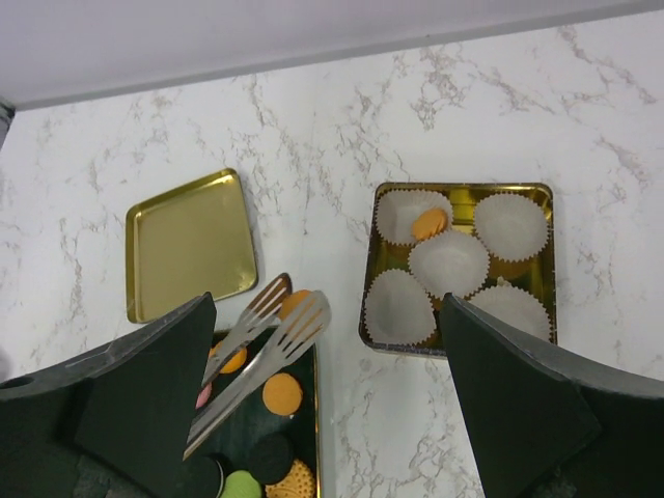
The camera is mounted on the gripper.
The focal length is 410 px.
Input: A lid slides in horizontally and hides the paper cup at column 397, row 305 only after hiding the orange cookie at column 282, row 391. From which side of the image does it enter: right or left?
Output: left
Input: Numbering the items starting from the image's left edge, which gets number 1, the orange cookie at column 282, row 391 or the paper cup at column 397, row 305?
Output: the orange cookie
